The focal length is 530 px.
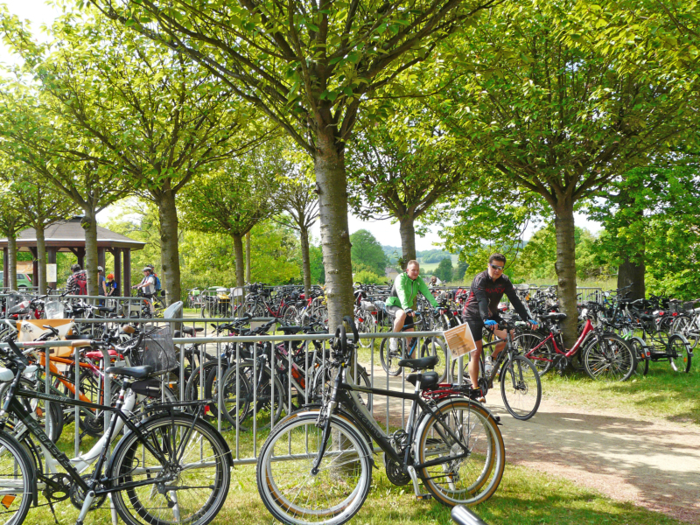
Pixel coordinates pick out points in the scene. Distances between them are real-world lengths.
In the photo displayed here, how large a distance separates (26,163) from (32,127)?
1848 millimetres

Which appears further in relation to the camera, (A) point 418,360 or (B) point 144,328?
(B) point 144,328

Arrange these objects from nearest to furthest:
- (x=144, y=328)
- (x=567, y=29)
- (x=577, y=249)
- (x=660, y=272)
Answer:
(x=144, y=328) → (x=567, y=29) → (x=660, y=272) → (x=577, y=249)

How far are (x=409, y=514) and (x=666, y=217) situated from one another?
52.3ft

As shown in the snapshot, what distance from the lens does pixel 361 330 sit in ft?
43.7

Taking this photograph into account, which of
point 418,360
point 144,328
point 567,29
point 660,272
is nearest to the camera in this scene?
point 418,360

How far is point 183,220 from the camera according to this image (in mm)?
22500

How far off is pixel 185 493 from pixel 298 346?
2849 mm

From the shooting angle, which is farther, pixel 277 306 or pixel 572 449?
pixel 277 306

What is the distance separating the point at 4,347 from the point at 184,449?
1.73 m

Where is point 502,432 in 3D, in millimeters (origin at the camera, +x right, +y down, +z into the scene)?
(1751, 1951, 6094)

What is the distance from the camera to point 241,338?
433cm

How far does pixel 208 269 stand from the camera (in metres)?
34.8

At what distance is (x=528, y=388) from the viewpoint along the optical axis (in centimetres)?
670

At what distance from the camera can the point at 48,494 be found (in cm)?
348

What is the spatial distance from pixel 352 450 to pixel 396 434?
43 centimetres

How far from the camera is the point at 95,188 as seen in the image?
12.6m

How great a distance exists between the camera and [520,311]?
6629 millimetres

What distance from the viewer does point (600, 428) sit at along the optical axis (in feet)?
20.9

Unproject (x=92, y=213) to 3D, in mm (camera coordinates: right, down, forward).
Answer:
(-6079, -1146, 12539)

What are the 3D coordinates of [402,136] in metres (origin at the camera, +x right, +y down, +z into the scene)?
(0.58, -1.42, 5.95)

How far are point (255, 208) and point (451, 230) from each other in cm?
775

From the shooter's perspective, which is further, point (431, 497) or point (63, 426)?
point (63, 426)
